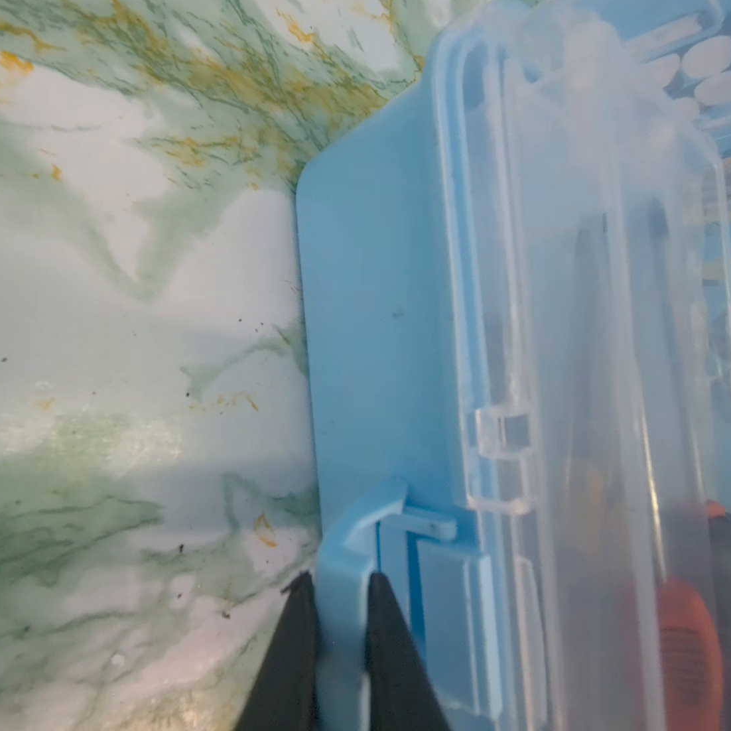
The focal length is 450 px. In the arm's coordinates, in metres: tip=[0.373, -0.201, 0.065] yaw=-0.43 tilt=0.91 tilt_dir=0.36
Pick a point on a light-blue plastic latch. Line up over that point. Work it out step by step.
Light-blue plastic latch: at (464, 672)
Where the gripper would land: (217, 543)
Gap right in the picture ≈ 0.022 m
Gap up in the picture ≈ -0.015 m
Picture right, in the arm's axes = (cos(yaw), sin(yaw)) = (cos(-0.43), sin(-0.43)) = (0.909, -0.417)
Picture up, in the arm's axes = (-sin(yaw), cos(yaw)) = (0.417, 0.909)
Move = gap right × picture right + gap up × picture up = 0.022 × (0.909, -0.417) + (-0.015) × (0.417, 0.909) = (0.014, -0.023) m
Goal = tip + move = (0.373, -0.201) + (0.014, -0.023) = (0.387, -0.224) m
Length of the move = √(0.014² + (-0.023)²) = 0.027 m
Lined up before moving (within 0.02 m)? 0.027 ≥ 0.02, so no
